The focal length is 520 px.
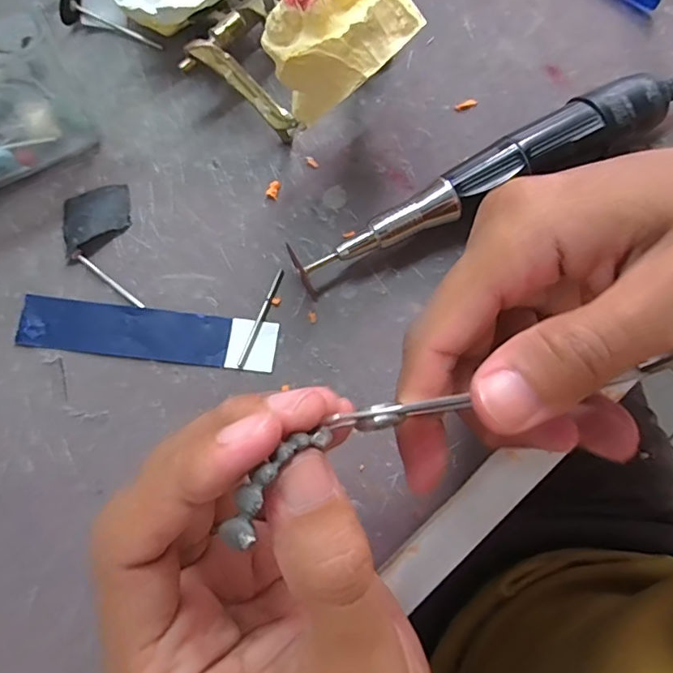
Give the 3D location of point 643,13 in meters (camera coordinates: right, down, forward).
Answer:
(0.154, -0.163, 0.248)

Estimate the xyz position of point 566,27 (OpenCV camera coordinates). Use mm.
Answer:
(115, -155, 249)

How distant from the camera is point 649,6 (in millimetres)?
245

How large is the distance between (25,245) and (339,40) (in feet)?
0.512

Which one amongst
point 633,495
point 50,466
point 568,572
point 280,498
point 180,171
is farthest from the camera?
point 633,495

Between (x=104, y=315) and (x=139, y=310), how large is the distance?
14 millimetres

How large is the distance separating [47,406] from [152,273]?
66 mm

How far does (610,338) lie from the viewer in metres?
0.115

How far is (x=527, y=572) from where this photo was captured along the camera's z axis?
42.0cm

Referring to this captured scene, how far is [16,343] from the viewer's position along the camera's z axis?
213 millimetres

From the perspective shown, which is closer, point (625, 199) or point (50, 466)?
point (625, 199)

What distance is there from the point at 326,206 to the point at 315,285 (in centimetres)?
3.7

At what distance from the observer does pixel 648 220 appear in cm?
12.1

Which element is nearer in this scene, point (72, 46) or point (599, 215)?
point (599, 215)

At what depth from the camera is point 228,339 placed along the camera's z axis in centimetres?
21.4

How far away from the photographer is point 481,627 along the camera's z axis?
40.0 cm

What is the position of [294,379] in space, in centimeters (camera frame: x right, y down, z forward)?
(-1.7, 1.7, 21.0)

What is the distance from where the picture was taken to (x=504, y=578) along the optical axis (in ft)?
1.395

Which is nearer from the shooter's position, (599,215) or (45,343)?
(599,215)

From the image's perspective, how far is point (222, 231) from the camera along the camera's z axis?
0.225 metres

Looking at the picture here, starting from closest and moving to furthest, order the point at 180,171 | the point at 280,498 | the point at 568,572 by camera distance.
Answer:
the point at 280,498, the point at 180,171, the point at 568,572

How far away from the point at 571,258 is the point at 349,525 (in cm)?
8.5

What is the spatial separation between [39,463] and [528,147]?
0.228 m
